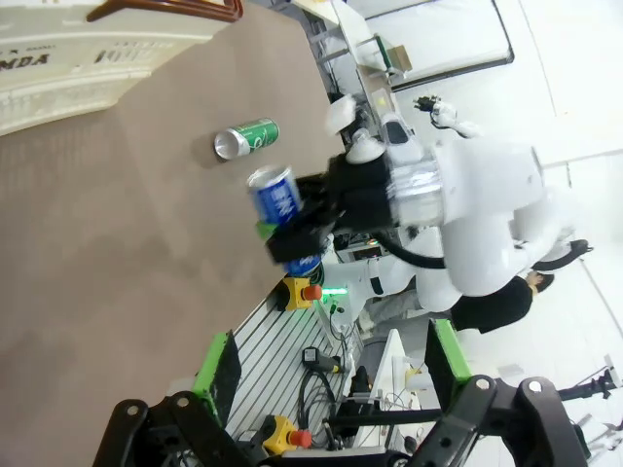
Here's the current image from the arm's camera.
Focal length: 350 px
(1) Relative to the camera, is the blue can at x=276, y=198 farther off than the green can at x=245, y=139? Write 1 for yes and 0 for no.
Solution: 0
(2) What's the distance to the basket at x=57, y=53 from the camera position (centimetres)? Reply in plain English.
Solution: The estimated depth of the basket at x=57, y=53 from the camera is 17.2 centimetres.
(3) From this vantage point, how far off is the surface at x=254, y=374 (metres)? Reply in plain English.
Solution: The surface at x=254, y=374 has a depth from the camera of 0.718 metres.
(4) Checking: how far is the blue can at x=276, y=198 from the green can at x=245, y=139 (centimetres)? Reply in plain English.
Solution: distance from the blue can at x=276, y=198 to the green can at x=245, y=139 is roughly 18.5 centimetres
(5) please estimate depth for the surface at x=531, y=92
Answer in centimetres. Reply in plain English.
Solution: The surface at x=531, y=92 sits 323.8 centimetres from the camera.
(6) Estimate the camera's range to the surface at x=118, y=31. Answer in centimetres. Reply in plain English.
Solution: The distance between the lens and the surface at x=118, y=31 is 18.5 centimetres.
